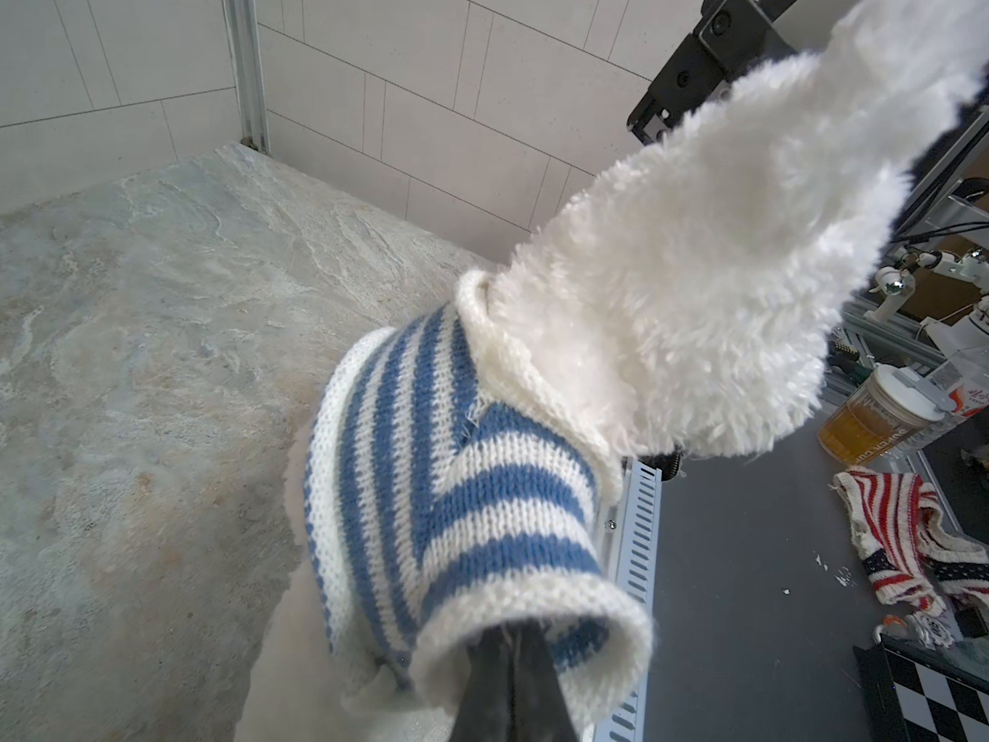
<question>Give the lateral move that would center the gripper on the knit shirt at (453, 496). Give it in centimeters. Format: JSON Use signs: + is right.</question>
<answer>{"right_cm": -1.1}</answer>
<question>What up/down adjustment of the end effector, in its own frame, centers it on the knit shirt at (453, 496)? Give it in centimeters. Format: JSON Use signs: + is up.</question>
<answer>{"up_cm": 3.1}</answer>
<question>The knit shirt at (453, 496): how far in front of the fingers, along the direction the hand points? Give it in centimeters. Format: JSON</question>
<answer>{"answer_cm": 0.6}</answer>
